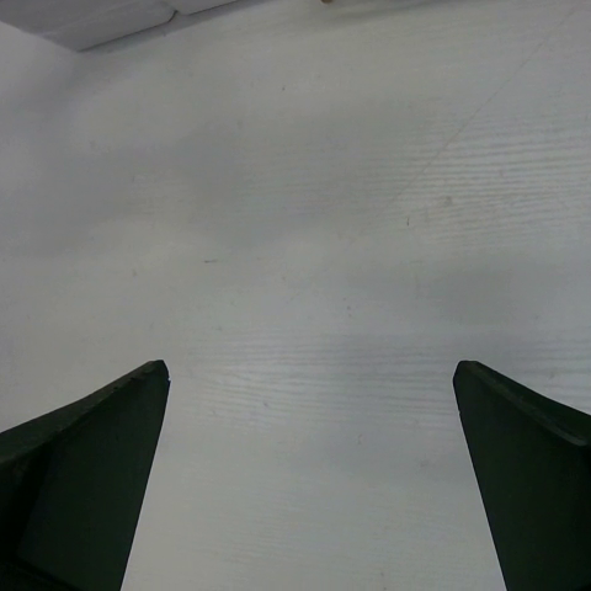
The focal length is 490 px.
> Should a rope on the white compartmented organizer located at column 79, row 25 be pulled rightwards to centre it in the frame?
yes
> Which border of the image, left or right, is farther from the white compartmented organizer located at column 79, row 25?
right
